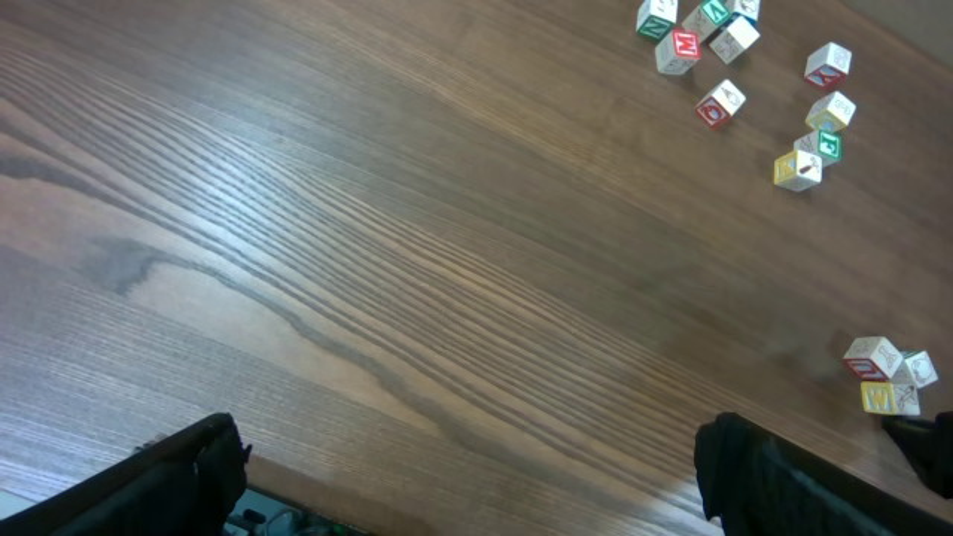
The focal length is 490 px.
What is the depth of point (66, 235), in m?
0.365
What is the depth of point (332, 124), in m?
0.424
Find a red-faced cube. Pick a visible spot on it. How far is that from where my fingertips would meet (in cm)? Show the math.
Where the fingertips would meet: pixel (473, 440), depth: about 9.5 cm
Red-faced cube: pixel (676, 49), depth: about 48.2 cm
Ahead = object depth - fingertip depth = 48.2 - 9.5 = 38.7 cm
Right of the fingertips: about 20.0 cm
Down from the fingertips: about -25.4 cm
Distance = sqrt(ahead^2 + right^2 + down^2) = sqrt(38.7^2 + 20.0^2 + (-25.4)^2) = 50.4 cm
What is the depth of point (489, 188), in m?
0.442
